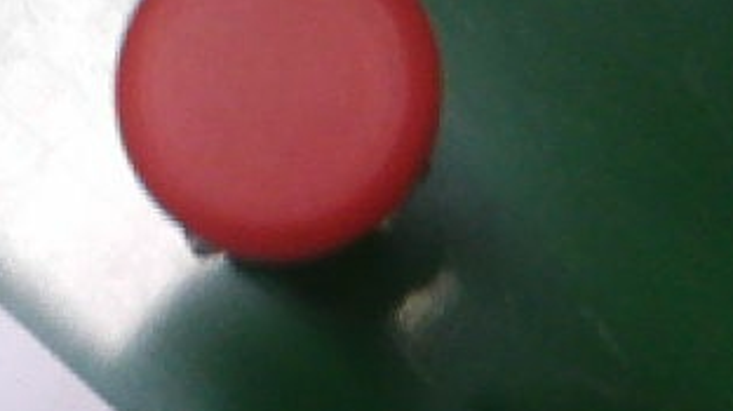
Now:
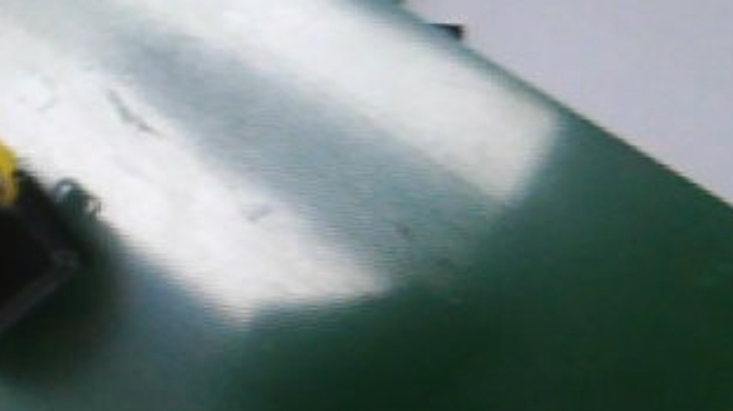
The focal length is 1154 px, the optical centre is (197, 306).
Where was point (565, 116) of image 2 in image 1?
out of view
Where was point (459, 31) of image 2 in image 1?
out of view
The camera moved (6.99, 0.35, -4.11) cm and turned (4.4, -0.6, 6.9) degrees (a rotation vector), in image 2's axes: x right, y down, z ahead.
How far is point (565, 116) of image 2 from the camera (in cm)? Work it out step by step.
Same point in image 1: out of view, so can't triangulate
Depth ≈ 23.2 cm
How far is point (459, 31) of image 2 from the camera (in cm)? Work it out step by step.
Same point in image 1: out of view, so can't triangulate
Depth ≈ 29.8 cm
